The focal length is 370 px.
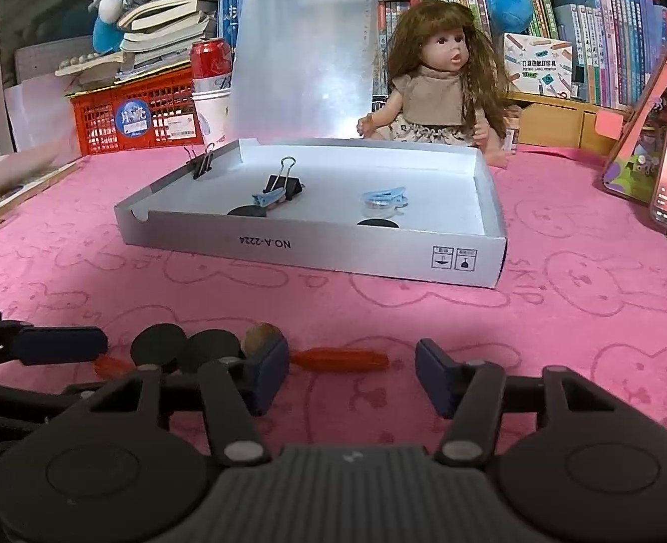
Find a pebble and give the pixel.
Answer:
(261, 336)

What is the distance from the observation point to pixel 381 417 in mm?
149

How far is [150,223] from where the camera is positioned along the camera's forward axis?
26.5 centimetres

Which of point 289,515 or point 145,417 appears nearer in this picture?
point 289,515

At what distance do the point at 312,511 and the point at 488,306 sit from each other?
187 mm

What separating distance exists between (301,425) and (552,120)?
568 mm

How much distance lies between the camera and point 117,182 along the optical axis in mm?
456

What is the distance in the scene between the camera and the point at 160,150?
0.610 m

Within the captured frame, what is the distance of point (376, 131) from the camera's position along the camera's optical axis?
490mm

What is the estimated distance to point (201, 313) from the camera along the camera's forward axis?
0.213m

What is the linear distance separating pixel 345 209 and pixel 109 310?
208mm

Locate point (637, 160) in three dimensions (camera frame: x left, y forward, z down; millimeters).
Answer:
(-352, 313, -126)

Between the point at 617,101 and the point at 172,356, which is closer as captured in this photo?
the point at 172,356

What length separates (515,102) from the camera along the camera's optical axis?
489 mm

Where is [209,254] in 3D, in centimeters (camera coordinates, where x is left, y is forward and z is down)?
(9.2, 26.4, -1.2)

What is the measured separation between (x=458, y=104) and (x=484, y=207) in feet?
0.759

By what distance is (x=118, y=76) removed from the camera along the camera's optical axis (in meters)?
0.559

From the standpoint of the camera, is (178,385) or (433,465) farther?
(178,385)
